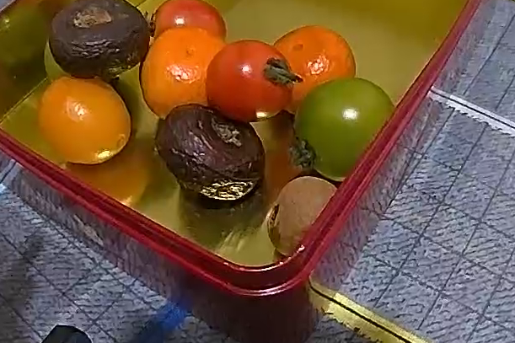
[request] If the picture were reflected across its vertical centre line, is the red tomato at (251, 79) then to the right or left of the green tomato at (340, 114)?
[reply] right
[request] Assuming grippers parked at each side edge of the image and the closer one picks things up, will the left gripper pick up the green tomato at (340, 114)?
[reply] no
